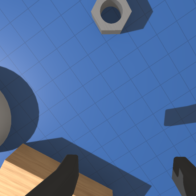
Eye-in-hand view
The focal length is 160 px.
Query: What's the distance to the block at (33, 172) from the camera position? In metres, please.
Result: 0.157 metres
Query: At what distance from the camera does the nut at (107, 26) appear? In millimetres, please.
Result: 145 millimetres
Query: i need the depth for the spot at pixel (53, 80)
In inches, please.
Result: 6.8 inches
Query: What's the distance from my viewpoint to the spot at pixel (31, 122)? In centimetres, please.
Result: 18.3 centimetres
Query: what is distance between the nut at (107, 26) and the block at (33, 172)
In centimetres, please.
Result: 15.6 centimetres
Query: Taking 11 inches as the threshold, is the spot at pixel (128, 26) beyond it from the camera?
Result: no
